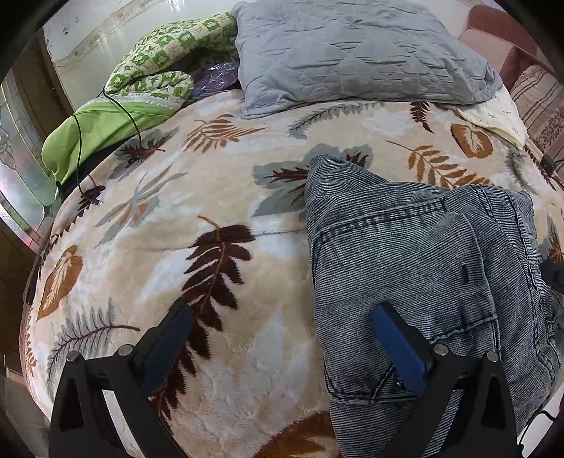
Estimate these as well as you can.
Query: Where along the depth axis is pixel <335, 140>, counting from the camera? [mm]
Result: Maybe 270 millimeters.
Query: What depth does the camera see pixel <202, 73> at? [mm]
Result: Roughly 456 millimeters.
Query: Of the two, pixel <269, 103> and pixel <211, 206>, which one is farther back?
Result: pixel <269, 103>
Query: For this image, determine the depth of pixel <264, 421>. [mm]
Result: About 102 millimeters.
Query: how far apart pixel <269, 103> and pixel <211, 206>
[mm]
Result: Just about 265 millimeters.
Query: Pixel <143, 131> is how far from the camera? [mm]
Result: Close to 370 millimeters.
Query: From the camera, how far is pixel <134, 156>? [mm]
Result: The depth is 357 millimeters.
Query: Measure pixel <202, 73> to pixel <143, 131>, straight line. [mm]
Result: About 267 millimeters.
